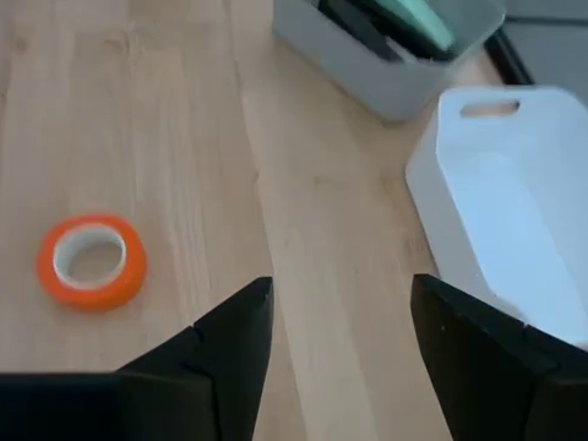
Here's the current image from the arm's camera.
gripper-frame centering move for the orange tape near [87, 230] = left: 15.1 cm; down: 4.0 cm
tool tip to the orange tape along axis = 14.3 cm
